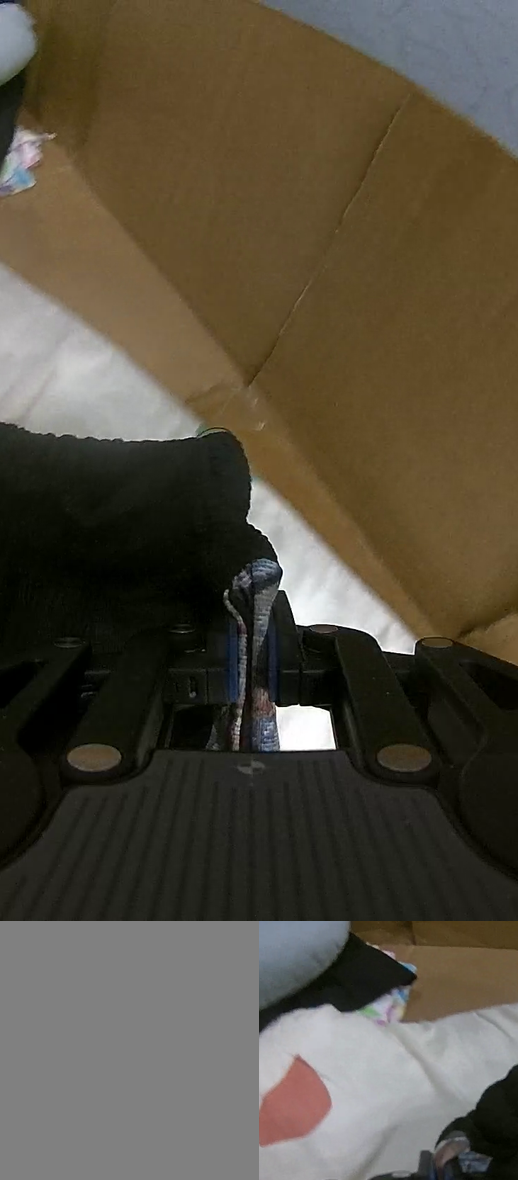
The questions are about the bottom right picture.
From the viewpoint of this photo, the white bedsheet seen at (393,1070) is 29 centimetres away.
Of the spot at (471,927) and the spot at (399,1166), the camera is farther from the spot at (471,927).
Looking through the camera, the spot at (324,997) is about 32 centimetres away.
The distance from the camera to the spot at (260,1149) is 25 centimetres.
